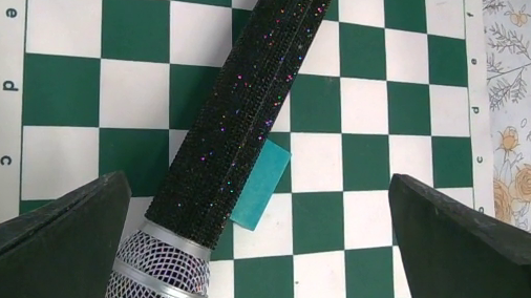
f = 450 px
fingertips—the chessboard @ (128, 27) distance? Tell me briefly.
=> Straight-line range from the fingertips to the chessboard @ (128, 27): 14 centimeters.
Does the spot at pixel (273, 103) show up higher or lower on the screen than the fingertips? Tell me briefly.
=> In the picture, the spot at pixel (273, 103) appears higher than the fingertips.
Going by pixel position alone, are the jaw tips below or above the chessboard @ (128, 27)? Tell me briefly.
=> In the image, the jaw tips are below the chessboard @ (128, 27).
